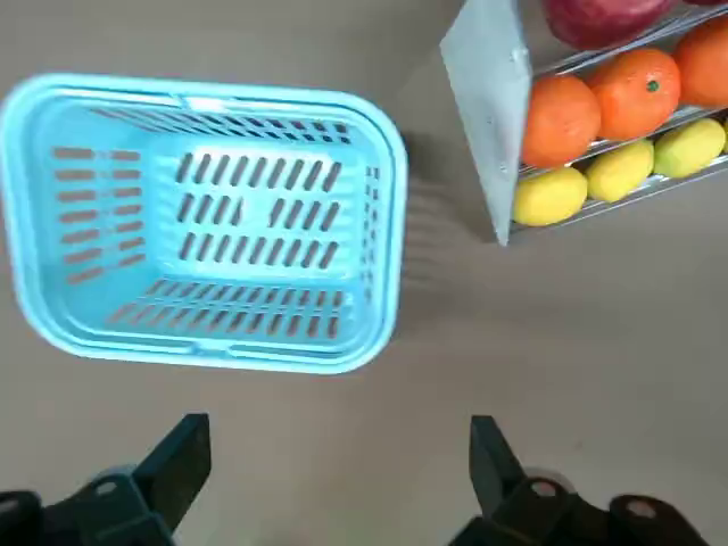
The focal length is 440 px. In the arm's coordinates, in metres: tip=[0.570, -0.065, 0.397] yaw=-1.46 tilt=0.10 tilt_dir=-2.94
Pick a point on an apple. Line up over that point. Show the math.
Apple: at (585, 23)
Going straight down, the gripper lands at: (361, 255)
Error right in the image ≈ 0.139 m
Error up in the image ≈ 0.176 m
Image right, in the arm's axes = (cos(yaw), sin(yaw)) = (cos(-1.46), sin(-1.46)) = (0.111, -0.994)
Image up, in the arm's axes = (-sin(yaw), cos(yaw)) = (0.994, 0.111)
Move = error right * image right + error up * image up = 0.139 * (0.111, -0.994) + 0.176 * (0.994, 0.111) = (0.190, -0.119) m
New position = tip + move = (0.570, -0.065) + (0.190, -0.119) = (0.760, -0.184) m
Length of the move = sqrt(0.190^2 + (-0.119)^2) = 0.224 m
Lined up already (within 0.02 m)? 0.224 >= 0.02, so no
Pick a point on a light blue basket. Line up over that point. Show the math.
Light blue basket: at (203, 224)
Going straight down, the gripper lands at: (361, 255)
Error right in the image ≈ -0.193 m
Error up in the image ≈ 0.031 m
Image right, in the arm's axes = (cos(yaw), sin(yaw)) = (cos(-1.46), sin(-1.46)) = (0.111, -0.994)
Image up, in the arm's axes = (-sin(yaw), cos(yaw)) = (0.994, 0.111)
Move = error right * image right + error up * image up = -0.193 * (0.111, -0.994) + 0.031 * (0.994, 0.111) = (0.009, 0.195) m
New position = tip + move = (0.570, -0.065) + (0.009, 0.195) = (0.579, 0.130) m
Length of the move = sqrt(0.009^2 + 0.195^2) = 0.195 m
Lined up already (within 0.02 m)? 0.195 >= 0.02, so no
